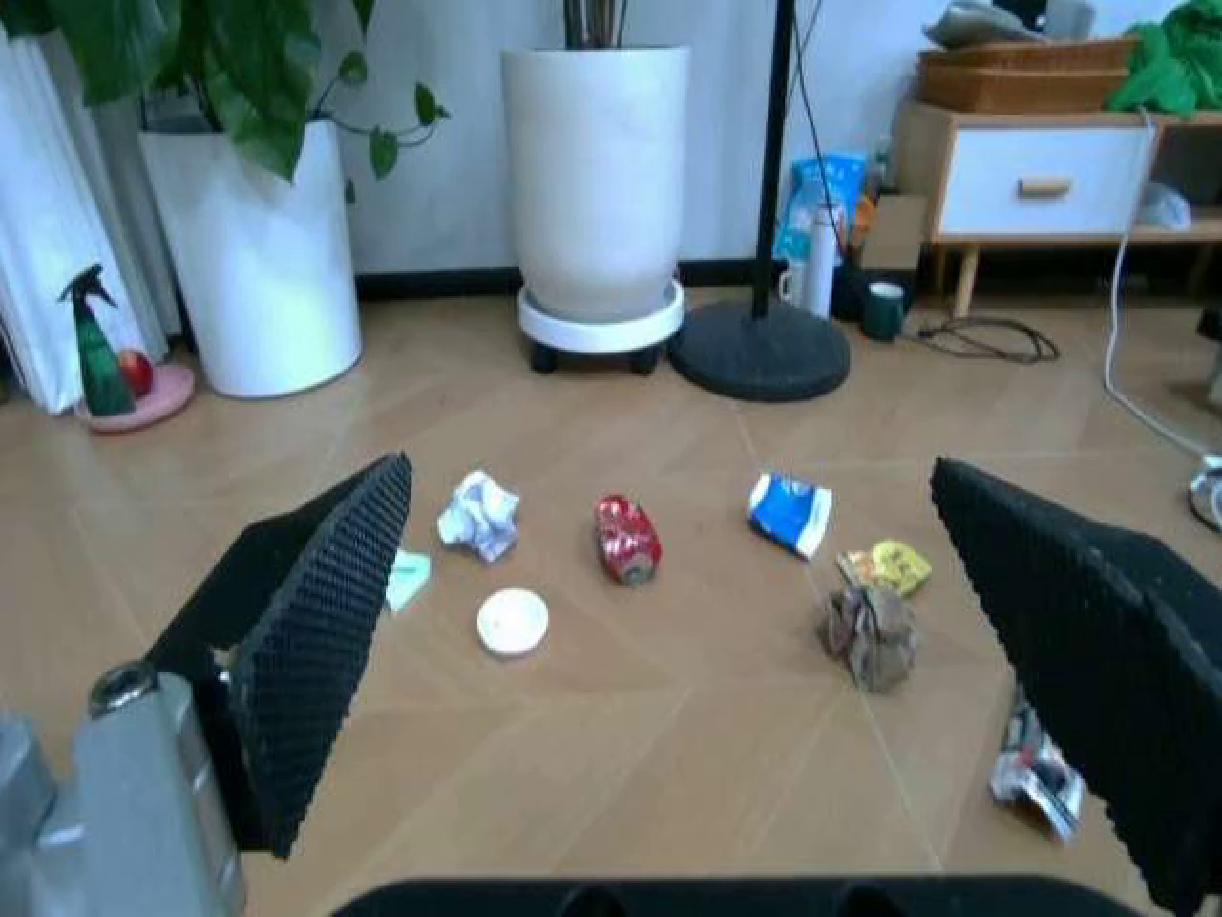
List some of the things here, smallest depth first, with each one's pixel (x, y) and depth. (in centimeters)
- crumpled brown paper: [871, 629]; 71.9 cm
- white round lid: [510, 621]; 80.5 cm
- crushed red can: [629, 545]; 86.7 cm
- yellow wrapper: [890, 564]; 87.0 cm
- crumpled white paper: [480, 514]; 89.9 cm
- white plant pot: [596, 138]; 116.9 cm
- green spray bottle: [107, 392]; 120.6 cm
- white plant pot: [262, 260]; 122.9 cm
- red apple: [138, 371]; 128.6 cm
- black lamp base: [785, 354]; 134.4 cm
- dark green mug: [884, 302]; 147.0 cm

